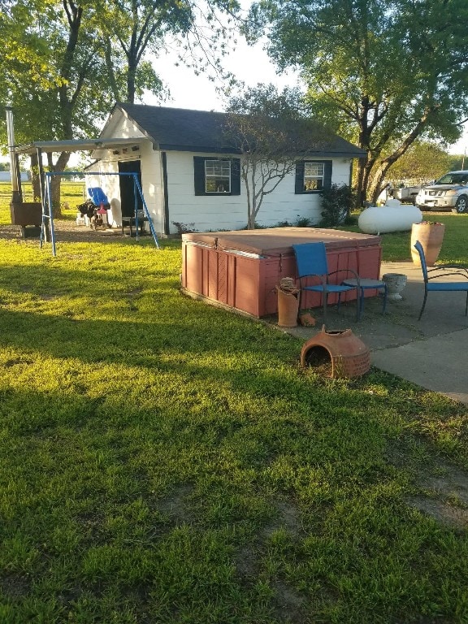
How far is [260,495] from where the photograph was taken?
270 cm

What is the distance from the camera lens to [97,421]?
3516mm

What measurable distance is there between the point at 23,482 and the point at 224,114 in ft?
49.7

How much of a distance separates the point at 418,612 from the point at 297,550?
1.84 feet

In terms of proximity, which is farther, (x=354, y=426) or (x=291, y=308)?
(x=291, y=308)

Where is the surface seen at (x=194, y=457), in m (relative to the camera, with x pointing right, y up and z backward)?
(-0.25, -0.93, -3.04)

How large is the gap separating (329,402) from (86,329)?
3.20 metres

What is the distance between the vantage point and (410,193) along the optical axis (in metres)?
31.3

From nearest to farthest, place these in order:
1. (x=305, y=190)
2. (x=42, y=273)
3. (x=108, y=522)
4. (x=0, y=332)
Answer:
1. (x=108, y=522)
2. (x=0, y=332)
3. (x=42, y=273)
4. (x=305, y=190)

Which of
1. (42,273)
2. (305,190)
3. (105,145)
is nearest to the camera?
(42,273)

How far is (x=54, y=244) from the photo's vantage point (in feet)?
37.6

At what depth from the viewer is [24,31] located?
442 inches

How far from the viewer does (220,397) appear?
153 inches

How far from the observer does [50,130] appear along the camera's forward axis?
1900cm

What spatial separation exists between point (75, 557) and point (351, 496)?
1.48 m

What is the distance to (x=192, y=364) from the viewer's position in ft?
15.1

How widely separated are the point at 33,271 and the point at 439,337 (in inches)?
289

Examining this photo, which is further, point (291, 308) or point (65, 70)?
point (65, 70)

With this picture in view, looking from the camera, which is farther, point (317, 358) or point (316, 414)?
point (317, 358)

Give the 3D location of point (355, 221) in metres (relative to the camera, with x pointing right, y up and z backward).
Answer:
(4.45, 3.32, -17.48)

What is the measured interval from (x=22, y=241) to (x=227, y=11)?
8281mm

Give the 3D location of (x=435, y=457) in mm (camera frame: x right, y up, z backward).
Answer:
(1310, -945, -3111)

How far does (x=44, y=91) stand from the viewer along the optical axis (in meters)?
18.9
